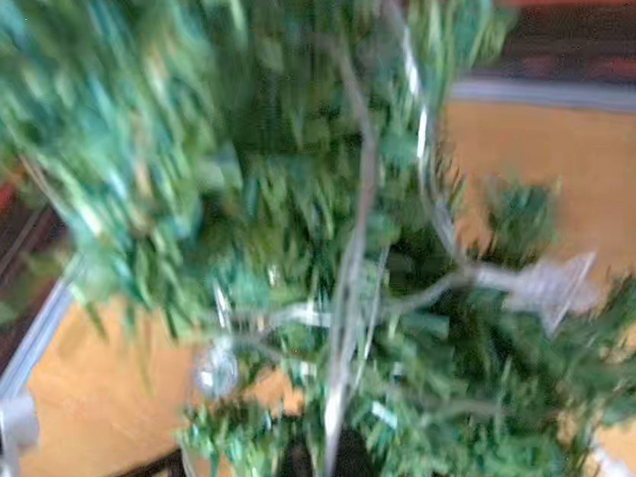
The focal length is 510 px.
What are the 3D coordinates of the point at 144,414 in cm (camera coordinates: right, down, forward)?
(-16.2, 14.9, 50.3)

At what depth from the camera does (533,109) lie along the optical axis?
49.3 centimetres

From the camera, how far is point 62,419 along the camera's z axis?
53.3 centimetres

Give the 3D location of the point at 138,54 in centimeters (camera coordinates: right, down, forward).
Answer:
(-2.8, -2.7, 7.8)

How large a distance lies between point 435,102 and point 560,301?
0.252ft

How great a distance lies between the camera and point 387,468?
179mm

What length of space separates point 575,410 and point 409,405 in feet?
0.19

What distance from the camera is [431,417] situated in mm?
171

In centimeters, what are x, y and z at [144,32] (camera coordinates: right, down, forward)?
(-2.7, -3.1, 7.7)

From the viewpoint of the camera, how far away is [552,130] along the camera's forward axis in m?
0.48

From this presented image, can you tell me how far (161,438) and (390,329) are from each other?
385mm

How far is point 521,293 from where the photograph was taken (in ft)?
0.57

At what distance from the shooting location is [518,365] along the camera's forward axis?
18.7 cm

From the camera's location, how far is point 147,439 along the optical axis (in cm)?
49.1

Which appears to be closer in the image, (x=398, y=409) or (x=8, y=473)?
(x=398, y=409)

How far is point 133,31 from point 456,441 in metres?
0.15

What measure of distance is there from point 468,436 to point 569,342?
45mm

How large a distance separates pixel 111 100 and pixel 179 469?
33.8cm

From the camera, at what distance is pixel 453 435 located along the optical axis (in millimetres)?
175
